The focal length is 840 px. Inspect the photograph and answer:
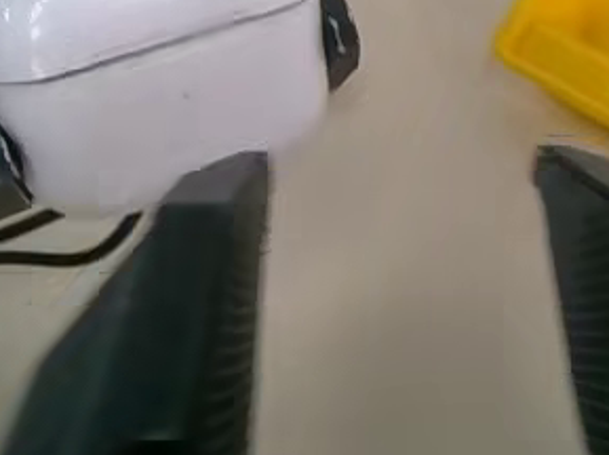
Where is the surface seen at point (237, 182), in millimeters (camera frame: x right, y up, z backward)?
(-7, 5, -84)

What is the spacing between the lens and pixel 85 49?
0.386 ft

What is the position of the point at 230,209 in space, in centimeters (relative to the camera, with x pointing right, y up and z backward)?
(-0.7, 0.2, -7.7)

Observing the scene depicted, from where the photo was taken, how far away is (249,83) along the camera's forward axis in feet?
0.420

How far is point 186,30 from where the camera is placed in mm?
121

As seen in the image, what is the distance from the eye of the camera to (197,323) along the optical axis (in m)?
0.066

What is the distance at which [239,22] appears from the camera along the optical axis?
123mm

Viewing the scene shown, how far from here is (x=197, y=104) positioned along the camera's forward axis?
12.7 centimetres

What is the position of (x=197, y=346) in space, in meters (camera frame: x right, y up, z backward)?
(-0.008, -0.009, -0.064)

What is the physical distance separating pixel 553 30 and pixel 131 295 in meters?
0.380

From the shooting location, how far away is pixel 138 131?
12.6 cm

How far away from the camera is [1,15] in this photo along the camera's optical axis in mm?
117

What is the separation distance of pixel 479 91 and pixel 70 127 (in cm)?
36.1

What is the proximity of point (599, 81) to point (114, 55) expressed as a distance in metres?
0.315

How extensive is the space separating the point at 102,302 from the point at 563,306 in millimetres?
51

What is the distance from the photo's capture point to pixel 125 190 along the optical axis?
0.430ft

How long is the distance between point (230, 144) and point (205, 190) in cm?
5.2
